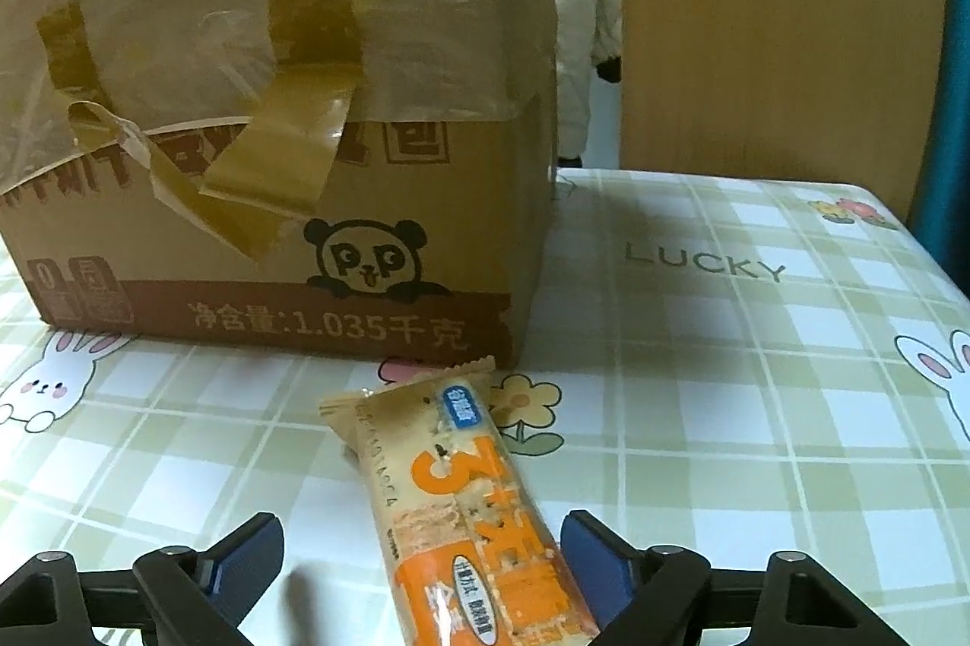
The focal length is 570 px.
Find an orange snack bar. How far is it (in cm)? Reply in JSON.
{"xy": [484, 588], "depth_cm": 11.5}
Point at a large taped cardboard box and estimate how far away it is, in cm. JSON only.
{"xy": [256, 60], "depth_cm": 15.5}
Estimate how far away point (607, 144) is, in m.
0.730
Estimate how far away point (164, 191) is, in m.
0.130
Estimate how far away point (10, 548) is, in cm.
17.9
